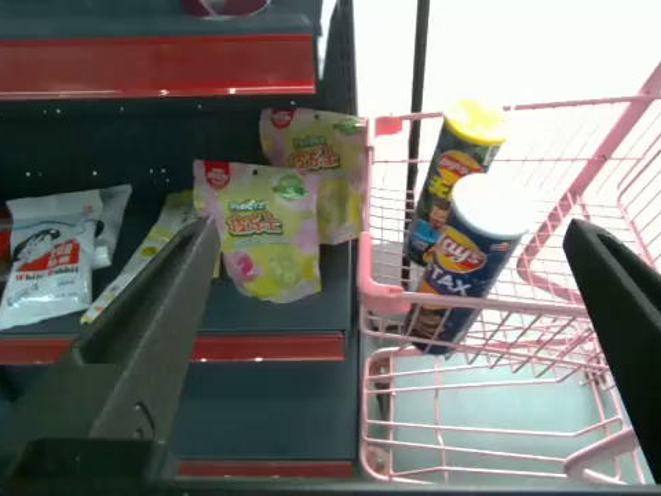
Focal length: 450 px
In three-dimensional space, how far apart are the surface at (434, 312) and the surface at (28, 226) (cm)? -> 66.5 centimetres
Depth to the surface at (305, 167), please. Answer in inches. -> 27.0 inches
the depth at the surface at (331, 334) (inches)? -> 25.0 inches
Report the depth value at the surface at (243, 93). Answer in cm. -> 33.4 centimetres
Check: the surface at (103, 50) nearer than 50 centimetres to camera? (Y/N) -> Y
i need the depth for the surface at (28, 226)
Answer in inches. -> 29.2 inches
